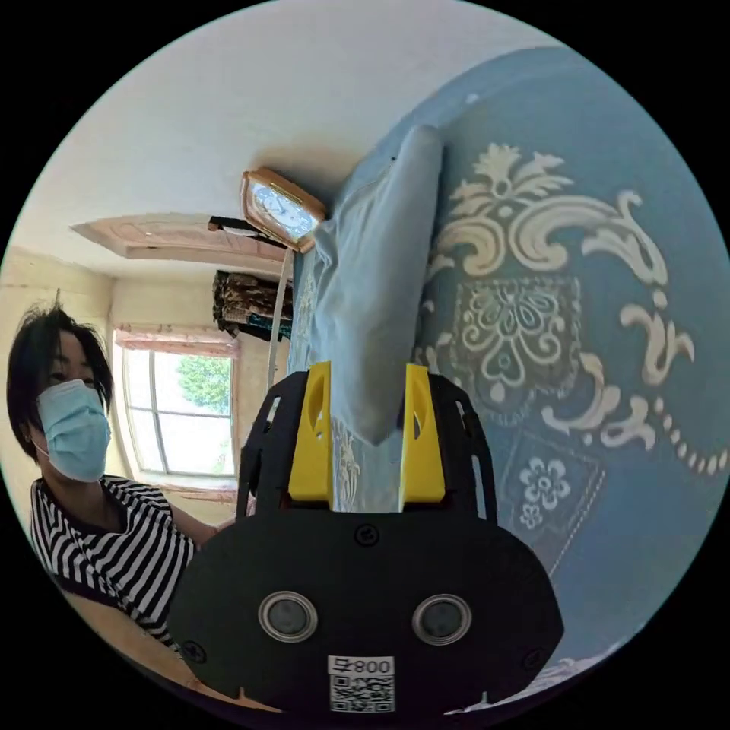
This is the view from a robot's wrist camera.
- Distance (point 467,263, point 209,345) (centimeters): 360.6
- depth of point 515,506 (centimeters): 12.1
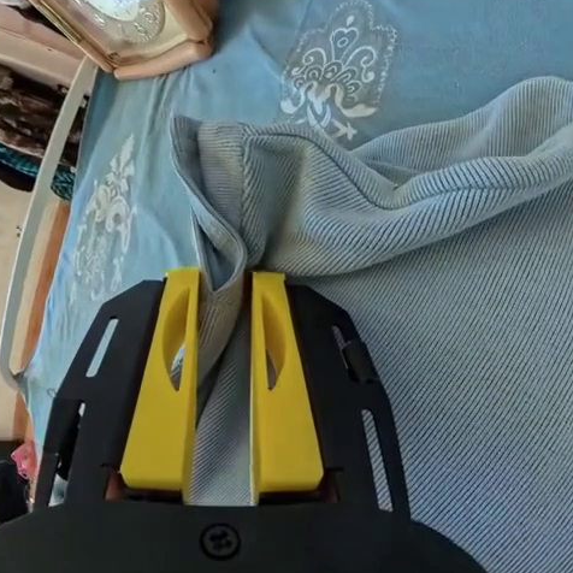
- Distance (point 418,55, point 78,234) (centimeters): 69.4
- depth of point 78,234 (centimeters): 63.0
